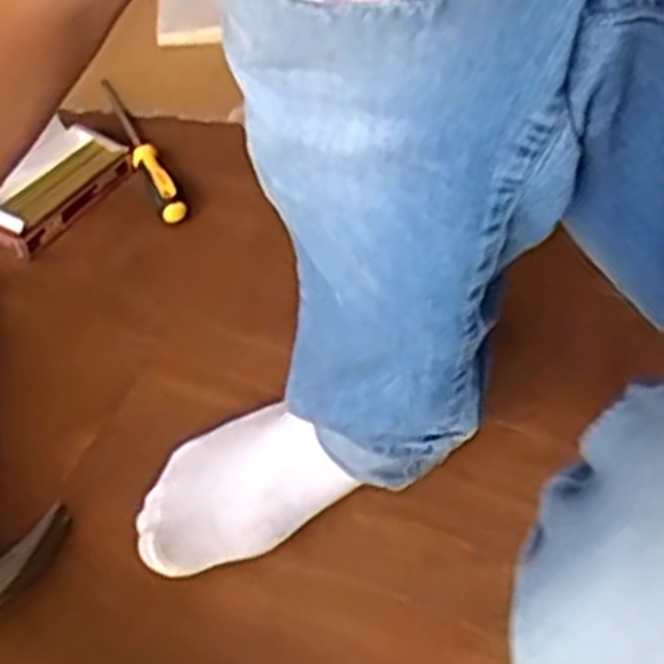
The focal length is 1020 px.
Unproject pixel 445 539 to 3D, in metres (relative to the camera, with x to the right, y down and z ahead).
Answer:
(0.073, 0.134, 0.658)

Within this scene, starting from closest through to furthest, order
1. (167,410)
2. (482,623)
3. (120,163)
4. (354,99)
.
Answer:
(354,99) → (482,623) → (167,410) → (120,163)

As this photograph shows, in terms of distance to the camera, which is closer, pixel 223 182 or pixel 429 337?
pixel 429 337

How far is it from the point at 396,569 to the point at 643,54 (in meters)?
0.396

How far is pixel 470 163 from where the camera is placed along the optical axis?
36.5 cm

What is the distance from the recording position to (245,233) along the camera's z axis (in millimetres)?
821

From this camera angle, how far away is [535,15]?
1.030 ft

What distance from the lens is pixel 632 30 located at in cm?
32.1

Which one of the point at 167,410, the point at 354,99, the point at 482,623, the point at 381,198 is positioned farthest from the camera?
the point at 167,410

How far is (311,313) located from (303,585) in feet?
0.573

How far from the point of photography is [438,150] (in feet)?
1.186

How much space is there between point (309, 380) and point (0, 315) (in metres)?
0.306

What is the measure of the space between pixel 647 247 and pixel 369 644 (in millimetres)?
301

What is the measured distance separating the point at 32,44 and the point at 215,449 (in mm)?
321

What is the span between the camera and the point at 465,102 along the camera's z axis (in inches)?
13.48

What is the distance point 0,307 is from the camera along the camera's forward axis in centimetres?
78.4

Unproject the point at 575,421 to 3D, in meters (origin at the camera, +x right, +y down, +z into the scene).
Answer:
(0.169, 0.062, 0.714)

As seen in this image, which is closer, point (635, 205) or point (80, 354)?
point (635, 205)

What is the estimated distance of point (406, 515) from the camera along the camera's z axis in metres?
0.670

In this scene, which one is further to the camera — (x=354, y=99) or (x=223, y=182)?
(x=223, y=182)

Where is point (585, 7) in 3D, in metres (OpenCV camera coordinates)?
(0.077, -0.098, 0.313)

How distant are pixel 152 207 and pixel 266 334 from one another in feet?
0.587

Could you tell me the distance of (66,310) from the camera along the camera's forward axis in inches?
30.88
